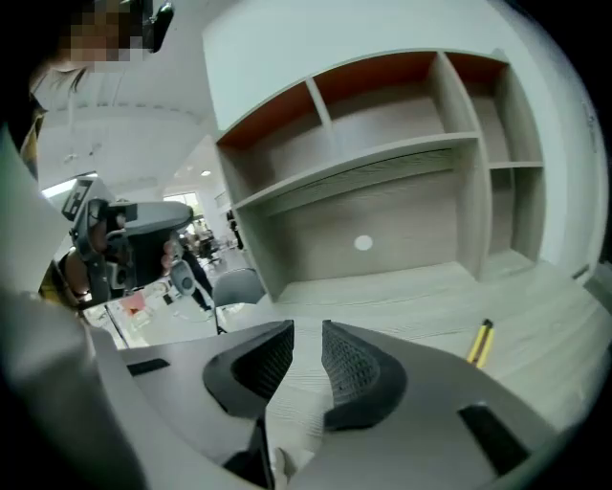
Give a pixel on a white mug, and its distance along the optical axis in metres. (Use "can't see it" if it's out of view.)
can't see it
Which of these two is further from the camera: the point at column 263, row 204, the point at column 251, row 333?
the point at column 263, row 204
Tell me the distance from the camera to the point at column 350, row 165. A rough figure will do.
~0.29 metres
